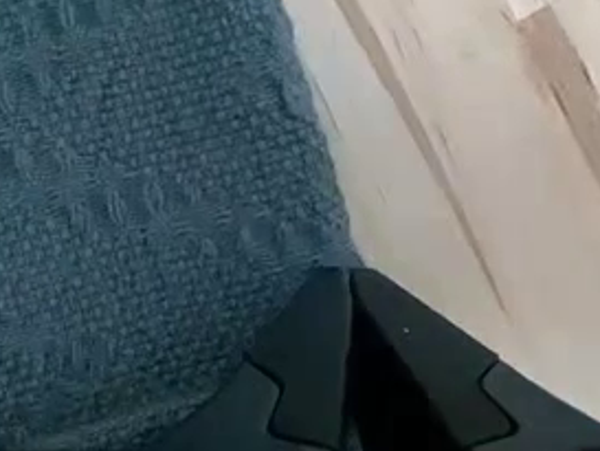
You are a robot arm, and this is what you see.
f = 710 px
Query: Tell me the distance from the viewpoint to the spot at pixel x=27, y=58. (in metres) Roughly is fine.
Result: The depth is 0.11 metres.
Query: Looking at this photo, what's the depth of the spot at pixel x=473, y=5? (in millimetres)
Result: Around 110 millimetres.
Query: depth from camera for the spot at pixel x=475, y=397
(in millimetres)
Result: I'd estimate 67 millimetres.
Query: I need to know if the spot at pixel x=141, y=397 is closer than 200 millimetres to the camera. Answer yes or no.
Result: Yes
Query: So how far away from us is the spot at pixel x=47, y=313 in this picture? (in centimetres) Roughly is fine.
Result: The spot at pixel x=47, y=313 sits about 11 centimetres away.
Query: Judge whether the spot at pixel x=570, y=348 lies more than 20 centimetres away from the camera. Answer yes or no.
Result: No
